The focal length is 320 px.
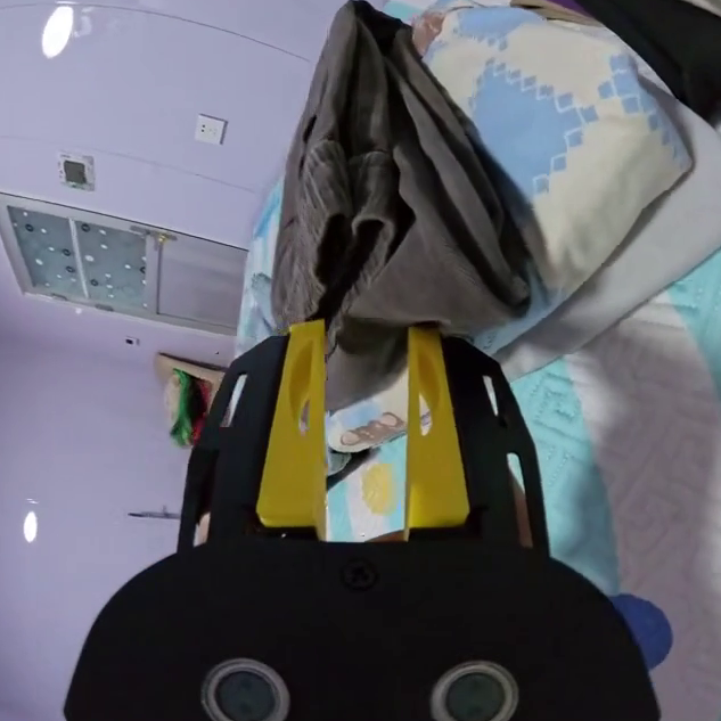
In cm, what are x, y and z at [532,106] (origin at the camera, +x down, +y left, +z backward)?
(-11.5, -8.1, -10.7)

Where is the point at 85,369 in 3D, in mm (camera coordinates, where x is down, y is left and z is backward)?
(135, 2323, -2166)

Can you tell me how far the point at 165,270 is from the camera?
1.607 meters

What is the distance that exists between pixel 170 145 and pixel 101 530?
264.6 centimetres

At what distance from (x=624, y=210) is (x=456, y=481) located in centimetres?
13.8

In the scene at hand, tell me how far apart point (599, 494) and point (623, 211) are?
0.515 ft

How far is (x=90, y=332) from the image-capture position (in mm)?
1987

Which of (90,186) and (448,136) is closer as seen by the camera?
(448,136)

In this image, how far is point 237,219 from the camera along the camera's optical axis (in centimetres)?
137.4

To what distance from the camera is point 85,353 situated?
2.200 metres

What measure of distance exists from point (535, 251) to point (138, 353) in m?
2.852

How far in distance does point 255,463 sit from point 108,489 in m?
2.891

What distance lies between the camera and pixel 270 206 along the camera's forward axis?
3.622 ft

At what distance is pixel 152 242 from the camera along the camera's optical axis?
4.637 feet

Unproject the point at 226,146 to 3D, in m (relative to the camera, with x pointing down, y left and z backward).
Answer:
(-0.842, 0.545, -1.047)

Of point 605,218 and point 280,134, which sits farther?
point 280,134

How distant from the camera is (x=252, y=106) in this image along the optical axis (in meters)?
0.921

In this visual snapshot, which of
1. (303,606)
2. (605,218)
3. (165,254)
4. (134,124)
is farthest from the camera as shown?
(165,254)

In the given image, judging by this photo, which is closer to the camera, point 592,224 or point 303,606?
point 303,606

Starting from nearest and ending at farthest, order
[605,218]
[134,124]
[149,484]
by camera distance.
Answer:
1. [605,218]
2. [134,124]
3. [149,484]

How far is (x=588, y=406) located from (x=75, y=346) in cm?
324.7

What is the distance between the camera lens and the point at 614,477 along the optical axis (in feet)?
0.487

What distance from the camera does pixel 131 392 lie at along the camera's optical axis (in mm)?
2312
